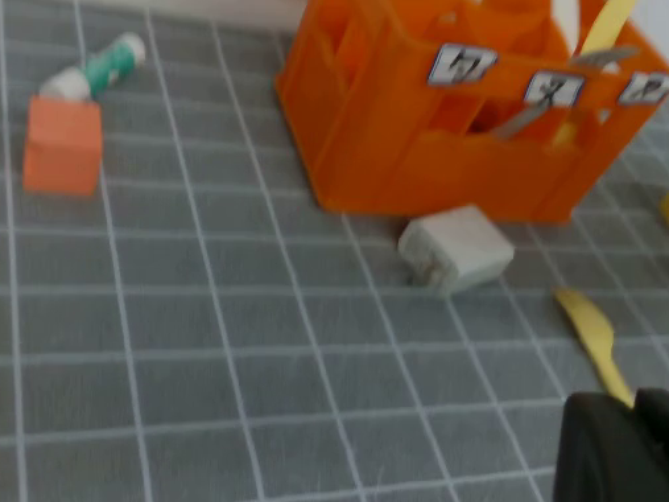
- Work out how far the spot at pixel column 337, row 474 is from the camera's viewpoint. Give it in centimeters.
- Its depth is about 35.5 cm.
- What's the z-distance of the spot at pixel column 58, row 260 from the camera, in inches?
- About 14.8 in.
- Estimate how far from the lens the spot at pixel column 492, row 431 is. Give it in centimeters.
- I'd say 40.6 cm.
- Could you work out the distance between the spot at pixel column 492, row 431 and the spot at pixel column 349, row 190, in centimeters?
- They're about 15.2 cm apart.
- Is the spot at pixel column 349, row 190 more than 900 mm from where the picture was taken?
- no
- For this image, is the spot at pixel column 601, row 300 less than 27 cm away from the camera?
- no
